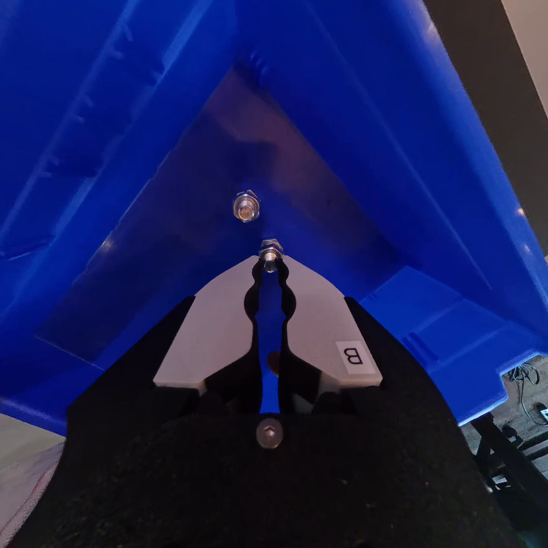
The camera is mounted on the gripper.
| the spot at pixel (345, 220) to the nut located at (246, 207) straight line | 8.2 centimeters |
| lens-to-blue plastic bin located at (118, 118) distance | 9.1 centimeters |
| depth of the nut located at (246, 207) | 12.9 centimeters |
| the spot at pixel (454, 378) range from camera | 12.6 centimeters |
